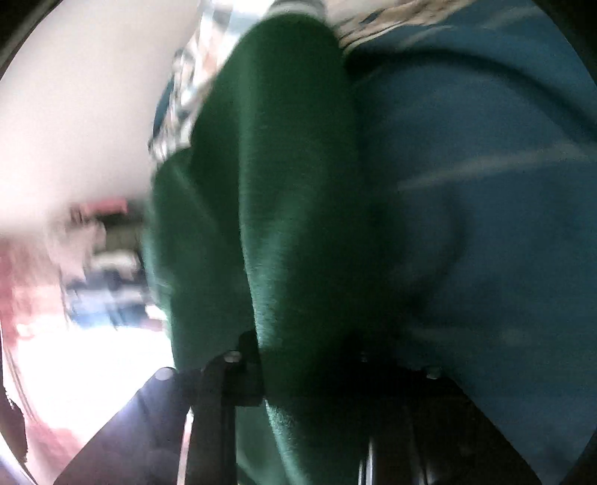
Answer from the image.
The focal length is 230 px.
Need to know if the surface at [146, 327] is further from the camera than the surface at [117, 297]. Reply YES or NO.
YES
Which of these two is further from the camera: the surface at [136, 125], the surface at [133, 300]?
the surface at [133, 300]
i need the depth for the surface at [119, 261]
roughly 122 cm
